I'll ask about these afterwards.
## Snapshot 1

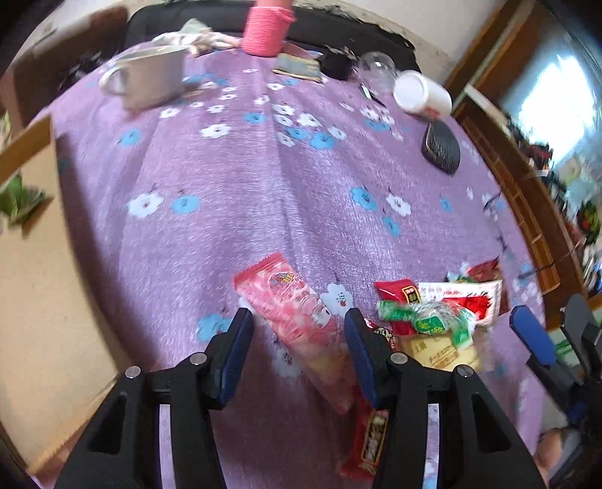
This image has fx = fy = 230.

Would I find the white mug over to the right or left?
left
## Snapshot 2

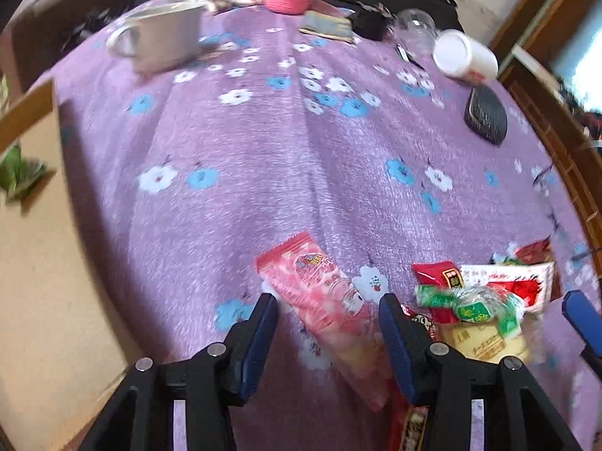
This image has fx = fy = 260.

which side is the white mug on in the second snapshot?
left
